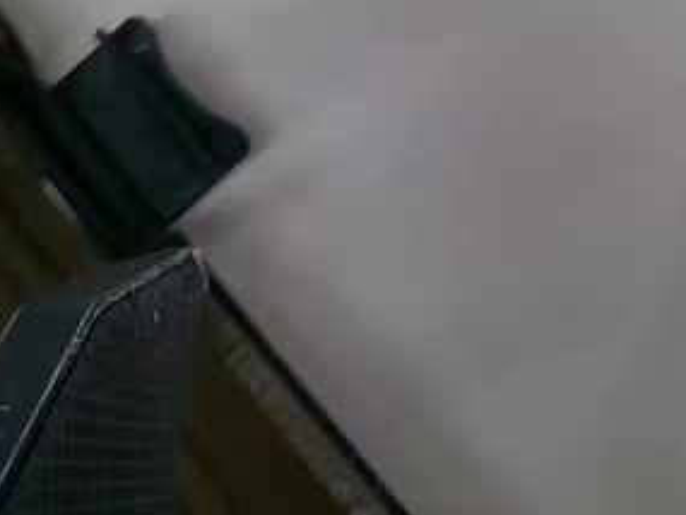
In terms of distance to the camera, between the point at (109,273) and the point at (316,342) the larger belongs to the point at (316,342).
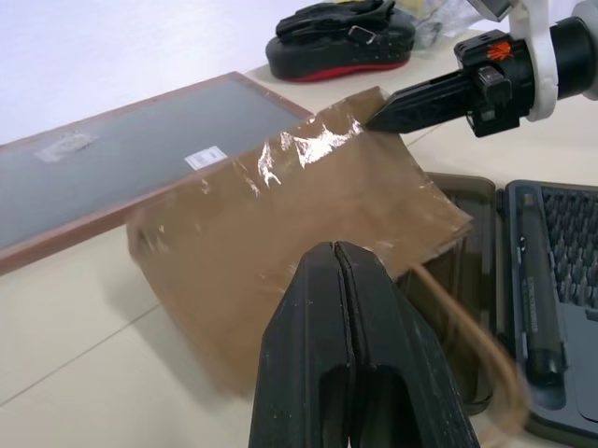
In terms of distance to the camera, between the point at (100,205) and the point at (371,291) the larger belongs to the point at (100,205).
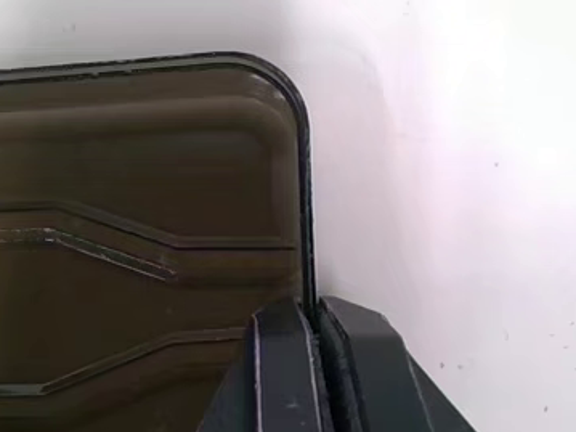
In terms of distance to the camera, between the point at (212,60) and the point at (252,387) the larger belongs to the point at (212,60).
